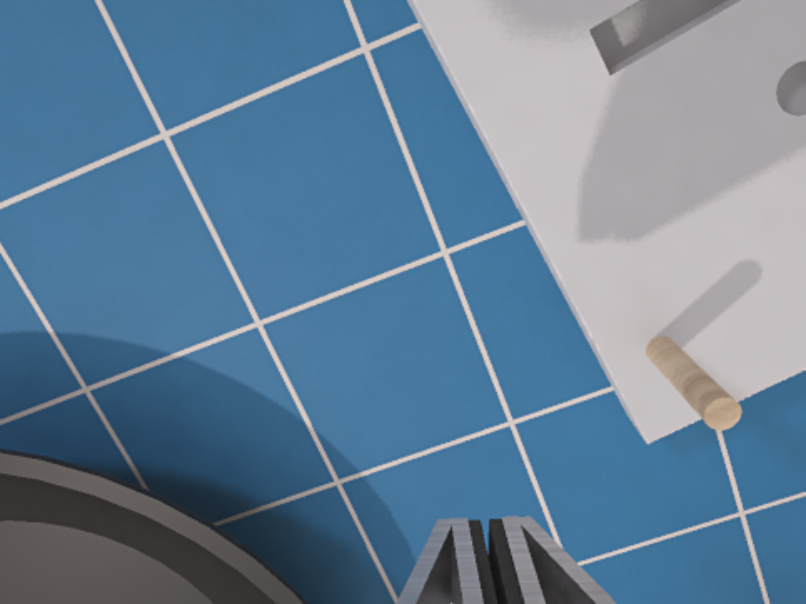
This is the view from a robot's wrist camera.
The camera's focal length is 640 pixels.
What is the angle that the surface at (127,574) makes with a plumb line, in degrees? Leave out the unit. 90
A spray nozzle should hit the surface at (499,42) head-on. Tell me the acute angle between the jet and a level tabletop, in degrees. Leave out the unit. 90
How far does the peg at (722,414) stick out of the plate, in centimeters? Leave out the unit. 2.6
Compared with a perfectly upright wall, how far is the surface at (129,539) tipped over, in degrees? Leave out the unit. 67
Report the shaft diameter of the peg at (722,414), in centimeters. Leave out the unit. 0.6
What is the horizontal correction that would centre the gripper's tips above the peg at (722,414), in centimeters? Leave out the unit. 4.2
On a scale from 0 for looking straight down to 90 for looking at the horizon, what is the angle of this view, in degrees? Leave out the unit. 19
